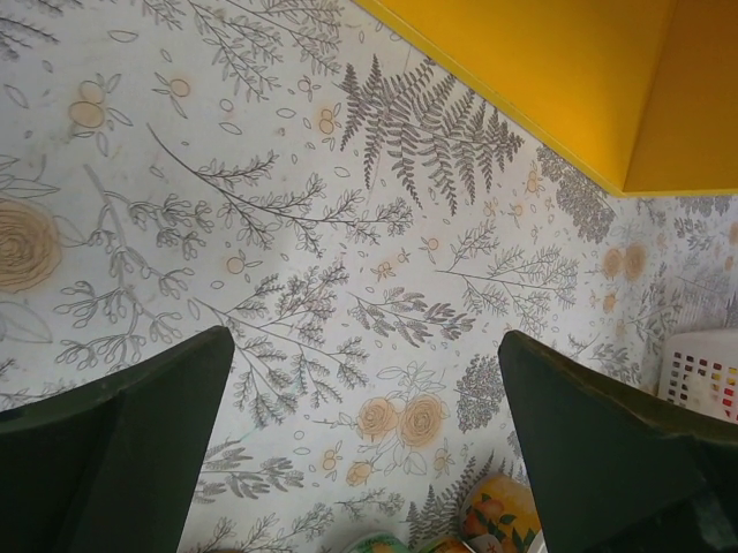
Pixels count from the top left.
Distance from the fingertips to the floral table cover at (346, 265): 5 inches.
